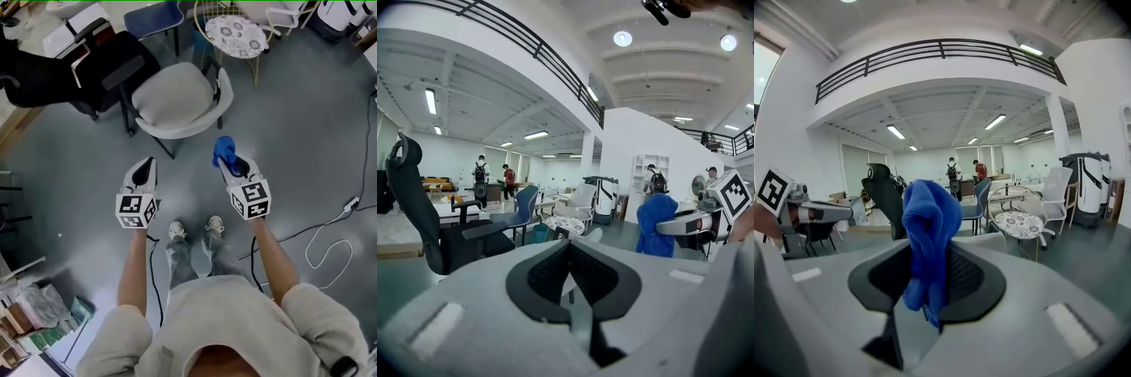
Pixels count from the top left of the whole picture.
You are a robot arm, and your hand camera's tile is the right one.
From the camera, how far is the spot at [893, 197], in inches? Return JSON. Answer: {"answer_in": 40.3}
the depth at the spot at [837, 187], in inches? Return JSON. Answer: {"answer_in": 91.0}
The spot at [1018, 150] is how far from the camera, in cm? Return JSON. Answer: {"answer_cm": 514.6}
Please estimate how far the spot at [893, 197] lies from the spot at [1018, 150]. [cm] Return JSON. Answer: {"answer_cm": 642.9}
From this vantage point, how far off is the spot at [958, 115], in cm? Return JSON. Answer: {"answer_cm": 309.5}
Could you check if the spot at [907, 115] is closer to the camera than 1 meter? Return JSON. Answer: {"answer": false}
